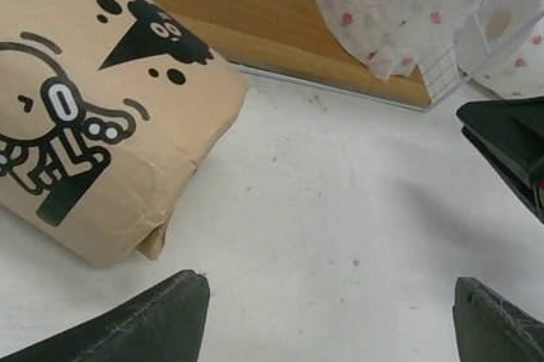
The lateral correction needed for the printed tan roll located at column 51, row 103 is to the left.
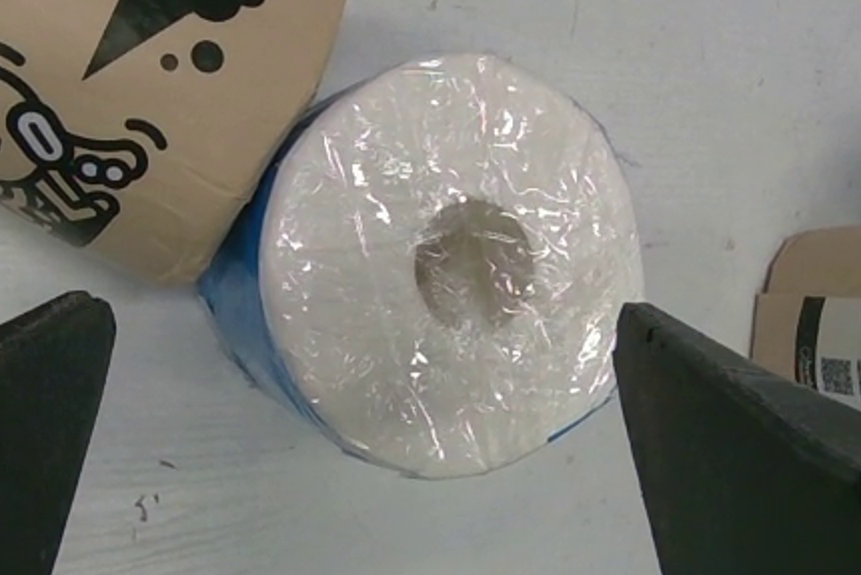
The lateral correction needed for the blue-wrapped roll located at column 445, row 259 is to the right.
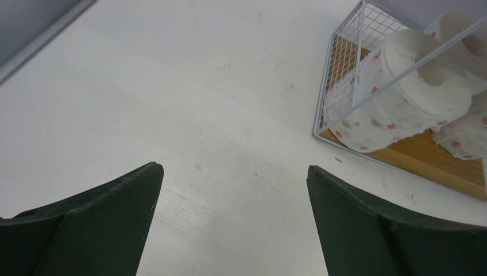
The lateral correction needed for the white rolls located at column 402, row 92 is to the right.
